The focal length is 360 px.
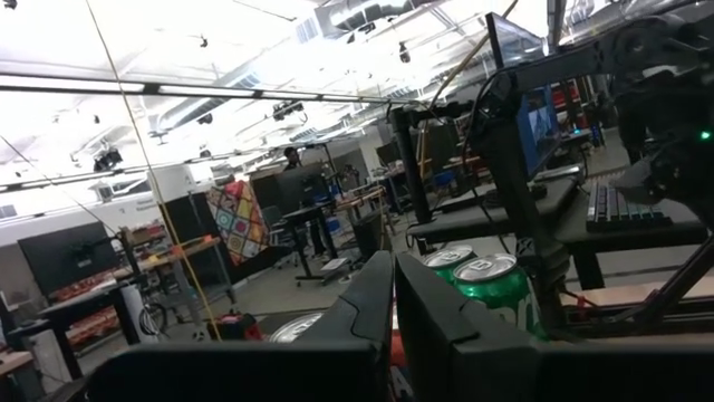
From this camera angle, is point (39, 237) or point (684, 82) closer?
point (684, 82)

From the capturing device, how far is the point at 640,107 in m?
0.418

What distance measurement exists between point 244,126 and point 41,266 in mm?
3207

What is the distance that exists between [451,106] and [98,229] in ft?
10.008

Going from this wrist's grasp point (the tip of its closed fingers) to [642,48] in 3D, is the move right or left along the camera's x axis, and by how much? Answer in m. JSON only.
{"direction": "right", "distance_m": 0.303}

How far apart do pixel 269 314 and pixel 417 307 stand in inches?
154.17

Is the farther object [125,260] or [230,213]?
[230,213]

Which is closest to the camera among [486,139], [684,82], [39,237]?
[684,82]

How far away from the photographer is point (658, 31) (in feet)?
1.251

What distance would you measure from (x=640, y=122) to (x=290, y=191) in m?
4.077

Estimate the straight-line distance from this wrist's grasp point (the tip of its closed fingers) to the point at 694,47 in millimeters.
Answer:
457

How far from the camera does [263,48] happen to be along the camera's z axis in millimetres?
4146

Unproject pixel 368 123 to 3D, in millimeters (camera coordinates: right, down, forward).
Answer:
(127, -1221, 5463)

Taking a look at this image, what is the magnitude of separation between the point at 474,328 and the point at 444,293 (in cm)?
1.5

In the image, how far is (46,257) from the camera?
8.265ft

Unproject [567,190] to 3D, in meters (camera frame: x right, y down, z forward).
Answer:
(0.609, -0.041, 1.058)

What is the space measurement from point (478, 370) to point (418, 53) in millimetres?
5536

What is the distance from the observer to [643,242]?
0.784m

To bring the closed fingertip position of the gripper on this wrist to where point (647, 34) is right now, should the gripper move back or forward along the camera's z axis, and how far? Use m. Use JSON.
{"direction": "forward", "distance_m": 0.280}

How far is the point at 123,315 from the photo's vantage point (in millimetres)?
2930

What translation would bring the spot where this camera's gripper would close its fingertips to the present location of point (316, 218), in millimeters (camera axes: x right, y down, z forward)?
(-549, 151, 4330)

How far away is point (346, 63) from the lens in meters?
5.156

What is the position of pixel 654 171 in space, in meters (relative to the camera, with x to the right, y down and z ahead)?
(0.332, -0.037, 0.403)

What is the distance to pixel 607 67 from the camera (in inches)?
17.09

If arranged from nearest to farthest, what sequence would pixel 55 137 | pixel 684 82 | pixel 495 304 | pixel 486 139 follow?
pixel 495 304
pixel 684 82
pixel 486 139
pixel 55 137

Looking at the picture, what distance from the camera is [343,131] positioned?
542.3 centimetres

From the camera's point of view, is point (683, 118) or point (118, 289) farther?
point (118, 289)
